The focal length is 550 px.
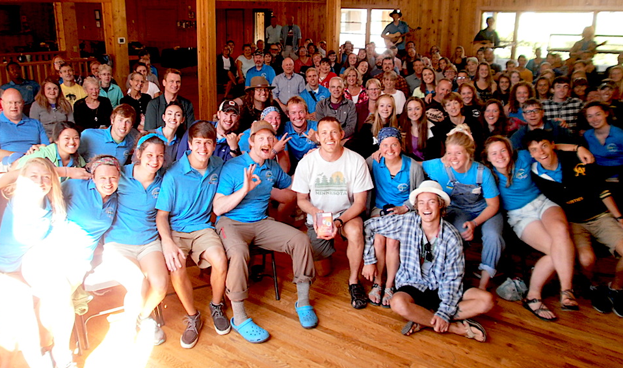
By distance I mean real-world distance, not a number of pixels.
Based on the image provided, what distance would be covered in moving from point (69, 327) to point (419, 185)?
2332 mm

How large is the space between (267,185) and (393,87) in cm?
278

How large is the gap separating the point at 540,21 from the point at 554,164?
8994 mm

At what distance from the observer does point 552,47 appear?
11603 millimetres

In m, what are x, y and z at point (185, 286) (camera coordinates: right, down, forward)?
(-0.74, 0.60, 3.25)

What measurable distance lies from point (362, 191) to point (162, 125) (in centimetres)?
218

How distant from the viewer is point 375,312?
3.60 m

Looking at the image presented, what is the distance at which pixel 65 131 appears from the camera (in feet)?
12.2

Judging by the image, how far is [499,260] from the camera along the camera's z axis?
3673 millimetres

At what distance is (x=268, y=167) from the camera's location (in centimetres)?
375

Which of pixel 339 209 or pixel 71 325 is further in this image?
pixel 339 209

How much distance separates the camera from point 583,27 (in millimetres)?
11202

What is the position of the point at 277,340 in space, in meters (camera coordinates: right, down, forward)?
(-0.20, 0.93, 3.28)

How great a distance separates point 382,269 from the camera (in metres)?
3.81

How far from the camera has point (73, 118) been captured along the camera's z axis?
528 centimetres

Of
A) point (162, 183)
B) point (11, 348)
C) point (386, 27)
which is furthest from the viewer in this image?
point (386, 27)

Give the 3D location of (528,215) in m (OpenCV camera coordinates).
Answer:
(1.50, 0.22, 3.80)

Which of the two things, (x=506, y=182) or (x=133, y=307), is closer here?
(x=133, y=307)

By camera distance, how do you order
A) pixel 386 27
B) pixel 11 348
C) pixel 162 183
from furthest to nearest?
pixel 386 27 > pixel 162 183 > pixel 11 348

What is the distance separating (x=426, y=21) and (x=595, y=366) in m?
10.8

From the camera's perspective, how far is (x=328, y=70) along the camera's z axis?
7.59m

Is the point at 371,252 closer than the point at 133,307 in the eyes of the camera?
No

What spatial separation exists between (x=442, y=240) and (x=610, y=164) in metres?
2.08
